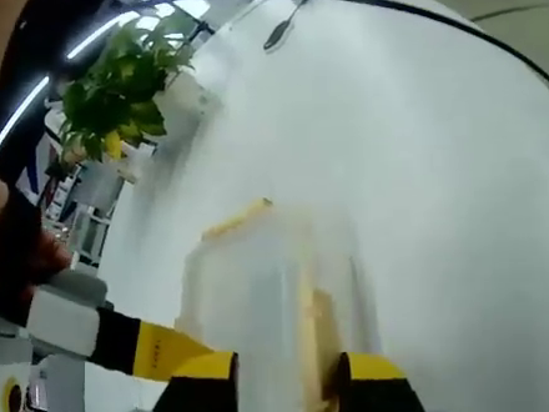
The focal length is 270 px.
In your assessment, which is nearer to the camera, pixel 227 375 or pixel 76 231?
pixel 227 375

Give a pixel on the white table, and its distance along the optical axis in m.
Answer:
(471, 210), 0.134 m

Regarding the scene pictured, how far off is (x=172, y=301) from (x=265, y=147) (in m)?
0.239

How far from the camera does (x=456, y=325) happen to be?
11.3 cm

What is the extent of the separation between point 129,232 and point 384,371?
702 mm

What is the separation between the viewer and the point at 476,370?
91 mm

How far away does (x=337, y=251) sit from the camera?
0.632 ft

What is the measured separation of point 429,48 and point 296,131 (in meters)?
0.187

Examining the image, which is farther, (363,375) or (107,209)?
(107,209)

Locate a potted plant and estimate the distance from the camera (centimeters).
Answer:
[120,91], 41.6 centimeters

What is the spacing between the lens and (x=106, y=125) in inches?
16.84

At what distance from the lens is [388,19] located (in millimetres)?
283

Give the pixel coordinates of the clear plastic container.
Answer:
(258, 299)

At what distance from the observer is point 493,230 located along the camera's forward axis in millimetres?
119

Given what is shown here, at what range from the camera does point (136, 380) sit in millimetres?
326

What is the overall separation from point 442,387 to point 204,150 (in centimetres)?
47.6

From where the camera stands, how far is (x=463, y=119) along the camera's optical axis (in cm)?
16.0

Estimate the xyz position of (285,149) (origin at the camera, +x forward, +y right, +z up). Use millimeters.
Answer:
(295, 11, 65)

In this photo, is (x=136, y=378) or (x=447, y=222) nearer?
(x=447, y=222)

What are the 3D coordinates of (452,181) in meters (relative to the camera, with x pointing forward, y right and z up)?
(0.151, 0.121, 0.020)
